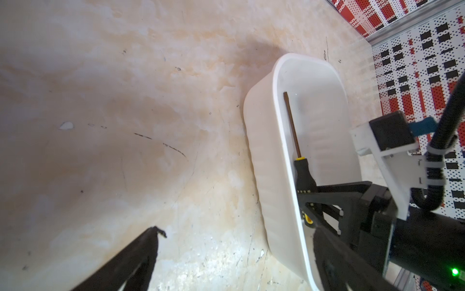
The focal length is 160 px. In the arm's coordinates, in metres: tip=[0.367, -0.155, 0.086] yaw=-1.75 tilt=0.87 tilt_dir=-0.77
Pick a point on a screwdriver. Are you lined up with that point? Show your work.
Screwdriver: pixel (306, 184)
Spot straight below the gripper: (189, 217)
Error right in the picture ≈ 0.165 m
Error up in the picture ≈ 0.027 m
Picture right, in the arm's axes = (cos(yaw), sin(yaw)) = (cos(-1.75), sin(-1.75)) = (-0.178, -0.984)
Picture up, in the arm's axes = (-sin(yaw), cos(yaw)) = (0.984, -0.178)
Move = error right * picture right + error up * picture up = 0.165 * (-0.178, -0.984) + 0.027 * (0.984, -0.178) = (-0.003, -0.167) m
New position = tip + move = (0.367, -0.155) + (-0.003, -0.167) = (0.364, -0.322) m
Length of the move = sqrt((-0.003)^2 + (-0.167)^2) = 0.167 m
Lined up (within 0.02 m)? 0.167 >= 0.02, so no
